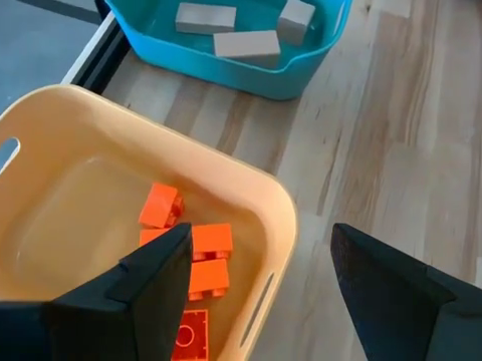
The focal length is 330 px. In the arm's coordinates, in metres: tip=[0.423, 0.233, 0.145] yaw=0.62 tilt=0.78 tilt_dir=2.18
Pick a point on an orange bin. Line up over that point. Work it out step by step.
Orange bin: at (65, 191)
Where the gripper would land: (250, 290)
Offset right in the picture ≈ -0.153 m
Offset up in the picture ≈ 0.078 m
Picture right, in the arm's axes = (cos(yaw), sin(yaw)) = (cos(0.62), sin(0.62)) = (0.814, 0.581)
Picture up, in the arm's axes = (-sin(yaw), cos(yaw)) = (-0.581, 0.814)
Move = offset right × picture right + offset up × picture up = -0.153 × (0.814, 0.581) + 0.078 × (-0.581, 0.814) = (-0.170, -0.025) m
Target = tip + move = (0.423, 0.233) + (-0.170, -0.025) = (0.253, 0.208) m
Length of the move = √((-0.170)² + (-0.025)²) = 0.172 m
Lined up before the move (within 0.02 m)? 0.172 ≥ 0.02, so no
